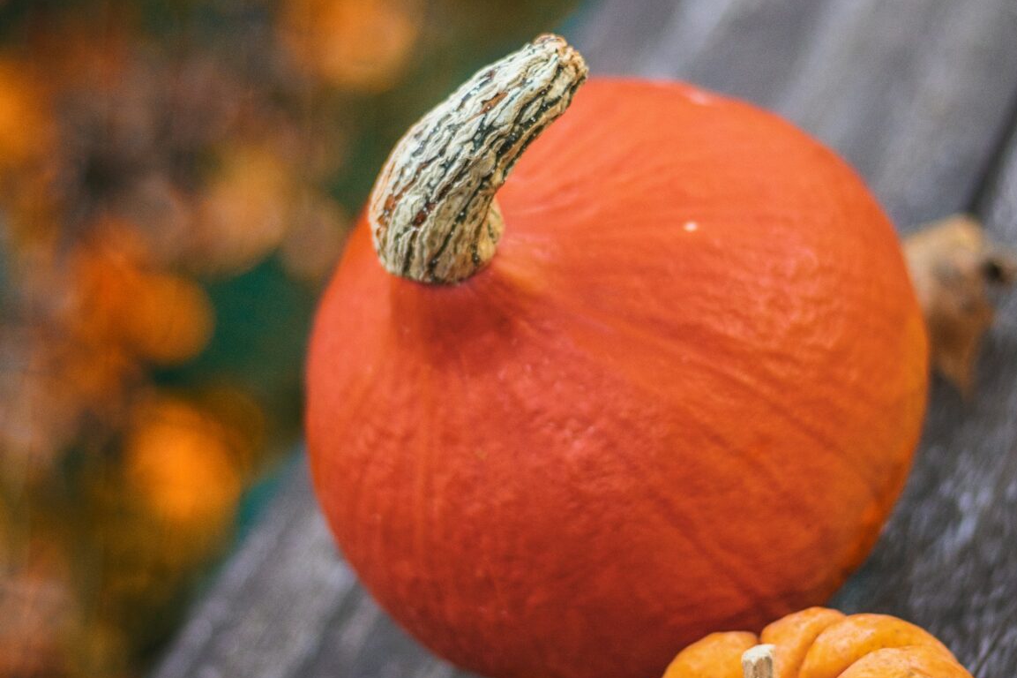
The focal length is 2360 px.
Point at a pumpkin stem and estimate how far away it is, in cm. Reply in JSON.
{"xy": [467, 164], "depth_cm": 52.6}
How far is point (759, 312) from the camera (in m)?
0.573
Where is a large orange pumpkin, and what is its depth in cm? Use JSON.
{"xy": [611, 377], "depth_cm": 56.4}
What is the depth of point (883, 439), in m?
0.587
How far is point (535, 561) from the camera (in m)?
0.567
